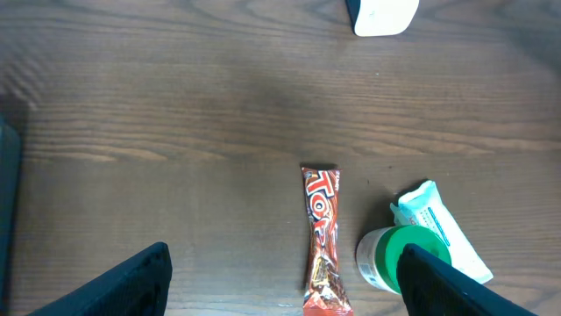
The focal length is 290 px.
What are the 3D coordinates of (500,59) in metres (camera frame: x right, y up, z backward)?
(0.352, 0.160, -0.454)

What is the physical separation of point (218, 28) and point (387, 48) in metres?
0.260

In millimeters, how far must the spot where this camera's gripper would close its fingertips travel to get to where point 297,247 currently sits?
251

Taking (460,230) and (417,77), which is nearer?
(460,230)

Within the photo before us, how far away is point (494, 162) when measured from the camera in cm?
39.5

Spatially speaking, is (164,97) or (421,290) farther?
(164,97)

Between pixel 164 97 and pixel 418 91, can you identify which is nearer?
pixel 164 97

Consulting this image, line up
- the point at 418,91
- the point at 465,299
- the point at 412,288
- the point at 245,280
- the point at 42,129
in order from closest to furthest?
the point at 465,299, the point at 412,288, the point at 245,280, the point at 42,129, the point at 418,91

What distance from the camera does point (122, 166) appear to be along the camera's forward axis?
0.346 metres

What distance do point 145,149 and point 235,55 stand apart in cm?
18.0

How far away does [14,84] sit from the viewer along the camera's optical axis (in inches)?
14.37

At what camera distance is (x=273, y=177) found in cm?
35.9

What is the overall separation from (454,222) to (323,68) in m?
0.266

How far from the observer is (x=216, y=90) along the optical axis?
0.389m

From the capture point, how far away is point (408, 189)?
371mm

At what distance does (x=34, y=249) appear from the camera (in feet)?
1.014

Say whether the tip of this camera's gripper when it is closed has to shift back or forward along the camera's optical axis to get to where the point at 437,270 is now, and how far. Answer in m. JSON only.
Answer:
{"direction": "back", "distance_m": 0.022}

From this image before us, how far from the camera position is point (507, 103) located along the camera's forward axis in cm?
42.9

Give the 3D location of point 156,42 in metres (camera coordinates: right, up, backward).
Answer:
(-0.181, 0.166, -0.404)

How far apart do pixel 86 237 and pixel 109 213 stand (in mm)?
33

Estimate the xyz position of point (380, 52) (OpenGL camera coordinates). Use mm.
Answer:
(151, 163, -436)

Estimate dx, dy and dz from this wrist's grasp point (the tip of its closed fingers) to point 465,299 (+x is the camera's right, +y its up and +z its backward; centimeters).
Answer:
(4.1, 0.3, 3.4)

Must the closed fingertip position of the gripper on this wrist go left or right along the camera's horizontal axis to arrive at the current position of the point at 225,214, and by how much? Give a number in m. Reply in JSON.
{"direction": "left", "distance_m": 0.067}

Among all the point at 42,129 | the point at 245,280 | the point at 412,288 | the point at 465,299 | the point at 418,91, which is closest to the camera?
the point at 465,299

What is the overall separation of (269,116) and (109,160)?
207 millimetres

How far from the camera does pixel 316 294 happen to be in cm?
29.2

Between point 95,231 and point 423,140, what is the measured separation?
43.0 cm
